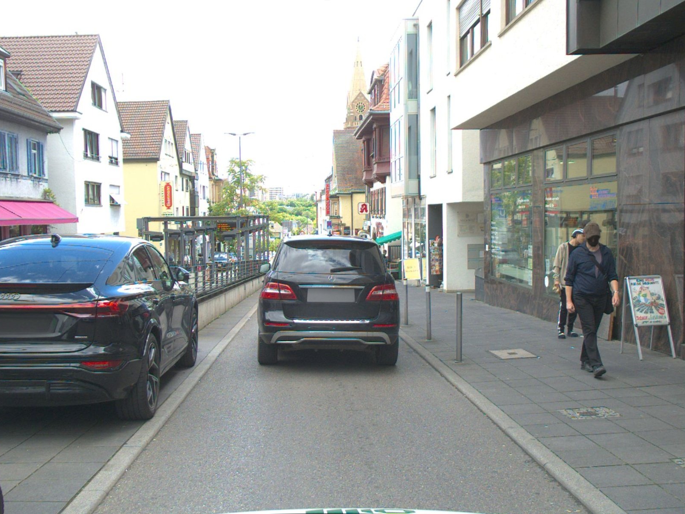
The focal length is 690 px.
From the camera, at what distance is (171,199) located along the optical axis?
5573 centimetres

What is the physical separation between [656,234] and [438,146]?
15559 mm

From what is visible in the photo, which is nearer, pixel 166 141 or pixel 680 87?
pixel 680 87

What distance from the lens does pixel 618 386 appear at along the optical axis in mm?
7503

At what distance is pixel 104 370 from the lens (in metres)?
5.43

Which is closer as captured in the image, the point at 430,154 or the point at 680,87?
the point at 680,87

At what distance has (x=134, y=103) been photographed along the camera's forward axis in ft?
197

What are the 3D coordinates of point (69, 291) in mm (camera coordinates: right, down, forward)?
(-2181, 262, 5479)

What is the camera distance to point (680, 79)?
28.8 feet

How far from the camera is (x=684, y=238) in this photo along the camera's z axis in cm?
893

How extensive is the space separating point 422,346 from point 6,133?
75.4 feet

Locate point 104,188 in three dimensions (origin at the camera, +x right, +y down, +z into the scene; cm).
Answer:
(-1381, -379, 3979)

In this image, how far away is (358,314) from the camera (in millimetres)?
8661

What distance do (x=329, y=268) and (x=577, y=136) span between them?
5.93 meters

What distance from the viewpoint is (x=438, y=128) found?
2474 centimetres

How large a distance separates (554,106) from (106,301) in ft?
33.1

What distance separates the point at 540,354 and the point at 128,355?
6334 millimetres

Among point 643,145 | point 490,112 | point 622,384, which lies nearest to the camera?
point 622,384

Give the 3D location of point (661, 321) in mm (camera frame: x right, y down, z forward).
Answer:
(4132, 793, 9070)

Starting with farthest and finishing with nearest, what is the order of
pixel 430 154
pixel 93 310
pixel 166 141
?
pixel 166 141, pixel 430 154, pixel 93 310

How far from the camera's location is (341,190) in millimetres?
74835

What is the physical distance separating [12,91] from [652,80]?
2789cm

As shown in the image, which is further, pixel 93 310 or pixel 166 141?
pixel 166 141
